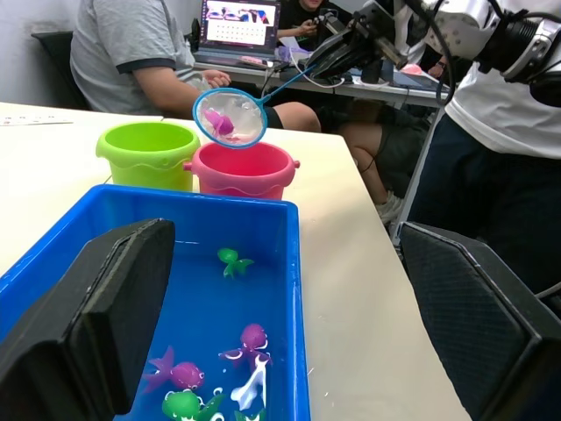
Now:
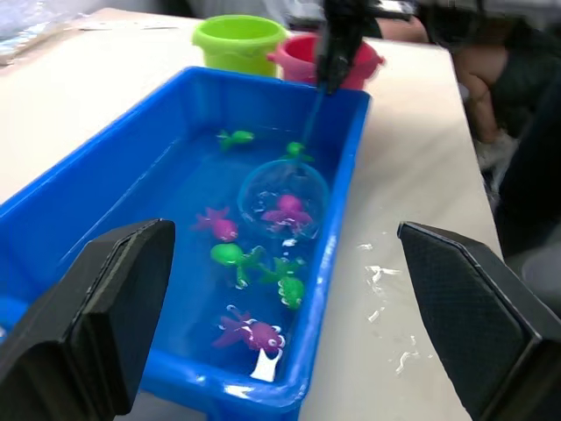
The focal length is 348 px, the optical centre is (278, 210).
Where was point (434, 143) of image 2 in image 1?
[350, 231]
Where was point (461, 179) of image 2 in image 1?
[381, 266]
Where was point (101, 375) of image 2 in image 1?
on the gripper
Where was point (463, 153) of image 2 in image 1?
[376, 239]
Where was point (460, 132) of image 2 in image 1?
[369, 216]
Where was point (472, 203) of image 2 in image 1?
[397, 290]
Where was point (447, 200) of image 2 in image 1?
[375, 291]
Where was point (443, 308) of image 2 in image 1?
on the gripper
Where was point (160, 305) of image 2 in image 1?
on the gripper
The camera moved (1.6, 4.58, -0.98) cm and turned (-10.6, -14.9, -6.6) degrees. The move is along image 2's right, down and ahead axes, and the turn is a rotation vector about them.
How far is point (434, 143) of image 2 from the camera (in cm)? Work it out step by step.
Match in image 1: (350, 231)
Lens distortion: small
With the camera's turn undone = (350, 231) rotated by (10.6, 14.9, 6.6) degrees = (453, 180)
Shift in y = 180 − 143 = 37 px
Pixels from centre = 180 − 210 = -30 px
Depth = (focal length × move down − pixels from centre × move ahead) / shift = (348 × 4.58 − (-30) × (-0.98)) / 37 = (1593.84 − 29.4) / 37 = 1564.44 / 37 = 42.3 cm
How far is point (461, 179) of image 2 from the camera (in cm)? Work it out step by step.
Match in image 1: (381, 266)
Lens distortion: small
With the camera's turn undone = (381, 266) rotated by (10.6, 14.9, 6.6) degrees = (483, 222)
Shift in y = 222 − 179 = 43 px
Pixels from centre = 222 − 210 = 12 px
Depth = (focal length × move down − pixels from centre × move ahead) / shift = (348 × 4.58 − 12 × (-0.98)) / 43 = (1593.84 − (-11.76)) / 43 = 1605.6 / 43 = 37.3 cm
